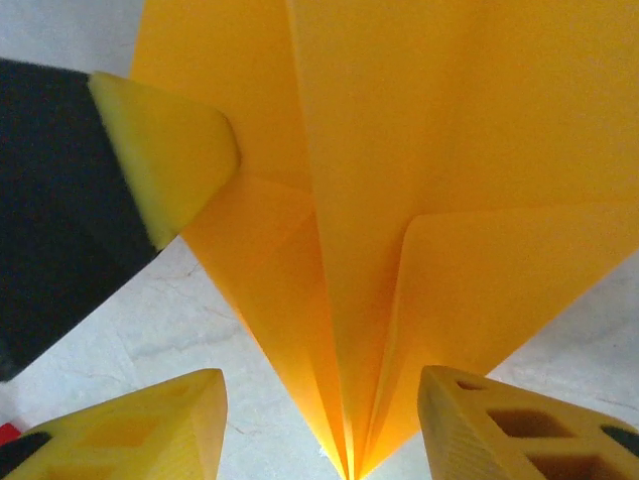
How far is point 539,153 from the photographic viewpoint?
0.310 feet

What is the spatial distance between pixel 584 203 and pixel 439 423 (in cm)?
6.1

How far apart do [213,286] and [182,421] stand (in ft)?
0.269

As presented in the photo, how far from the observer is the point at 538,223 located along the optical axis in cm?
9.8

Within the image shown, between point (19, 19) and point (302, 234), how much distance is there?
0.143 metres

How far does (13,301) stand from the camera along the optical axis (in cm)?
6.6

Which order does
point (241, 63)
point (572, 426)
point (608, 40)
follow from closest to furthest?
point (572, 426), point (608, 40), point (241, 63)

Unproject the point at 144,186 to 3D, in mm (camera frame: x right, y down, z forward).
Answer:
(-34, -10, 76)

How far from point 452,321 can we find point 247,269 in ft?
0.202

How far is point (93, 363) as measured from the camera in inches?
7.43

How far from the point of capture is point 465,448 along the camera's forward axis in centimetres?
6.6

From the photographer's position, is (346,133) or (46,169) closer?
(46,169)

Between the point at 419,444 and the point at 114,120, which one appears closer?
the point at 114,120

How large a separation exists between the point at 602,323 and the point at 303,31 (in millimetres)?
106

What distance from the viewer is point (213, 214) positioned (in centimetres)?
12.3

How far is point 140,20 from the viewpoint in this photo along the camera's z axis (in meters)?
0.128

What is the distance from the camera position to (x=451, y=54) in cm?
9.4

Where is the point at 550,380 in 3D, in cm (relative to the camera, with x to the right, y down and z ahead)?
(6.3, 3.8, 10.8)

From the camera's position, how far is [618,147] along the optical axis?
0.089 metres

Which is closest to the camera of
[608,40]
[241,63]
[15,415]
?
[608,40]

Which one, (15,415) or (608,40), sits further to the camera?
(15,415)

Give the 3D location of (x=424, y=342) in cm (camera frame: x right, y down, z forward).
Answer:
(2.9, 2.9, 11.1)

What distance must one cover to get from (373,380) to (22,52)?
0.180 m
